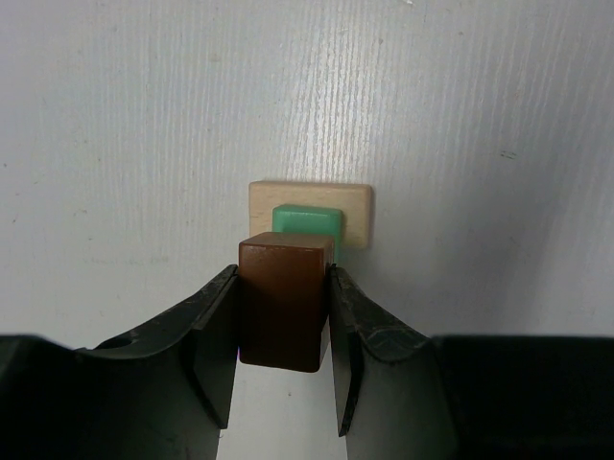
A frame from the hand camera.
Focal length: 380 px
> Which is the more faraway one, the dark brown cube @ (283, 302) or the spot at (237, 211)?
The spot at (237, 211).
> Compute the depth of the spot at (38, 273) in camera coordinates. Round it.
25 cm.
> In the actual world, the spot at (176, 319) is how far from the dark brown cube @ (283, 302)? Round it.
5 cm.
